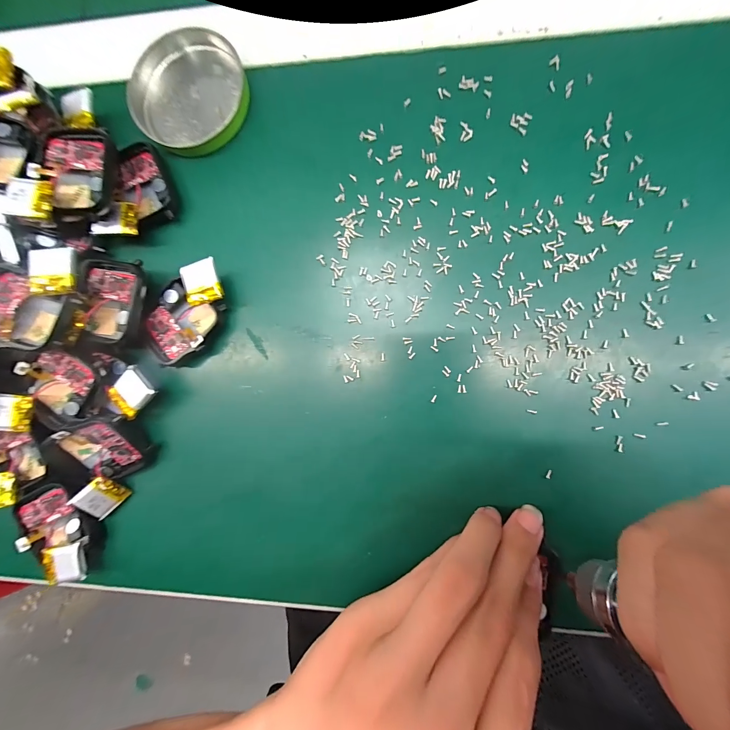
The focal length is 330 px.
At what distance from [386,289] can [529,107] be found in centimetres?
11.8

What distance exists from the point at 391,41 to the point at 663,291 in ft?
0.636

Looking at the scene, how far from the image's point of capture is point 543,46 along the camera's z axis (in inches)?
6.65

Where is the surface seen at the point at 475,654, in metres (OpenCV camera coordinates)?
(0.038, 0.100, 0.112)

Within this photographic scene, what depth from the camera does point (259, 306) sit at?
0.601 feet

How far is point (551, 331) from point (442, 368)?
57 millimetres

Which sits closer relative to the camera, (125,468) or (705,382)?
(705,382)

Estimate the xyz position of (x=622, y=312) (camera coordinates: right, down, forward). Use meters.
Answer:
(0.126, -0.026, 0.159)

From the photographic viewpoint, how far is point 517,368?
0.536 ft

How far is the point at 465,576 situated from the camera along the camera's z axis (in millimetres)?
118

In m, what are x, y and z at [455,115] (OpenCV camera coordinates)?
(0.047, -0.131, 0.171)

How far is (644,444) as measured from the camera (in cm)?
15.5

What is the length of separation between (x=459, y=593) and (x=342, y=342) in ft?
0.393

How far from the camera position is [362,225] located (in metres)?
0.176

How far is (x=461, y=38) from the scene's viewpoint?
0.570 ft

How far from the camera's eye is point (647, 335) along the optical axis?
0.157 metres

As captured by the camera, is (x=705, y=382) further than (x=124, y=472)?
No

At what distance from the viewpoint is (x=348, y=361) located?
0.567 feet

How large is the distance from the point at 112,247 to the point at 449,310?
19.5cm

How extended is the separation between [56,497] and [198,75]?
0.253 metres

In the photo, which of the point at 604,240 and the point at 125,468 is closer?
the point at 604,240
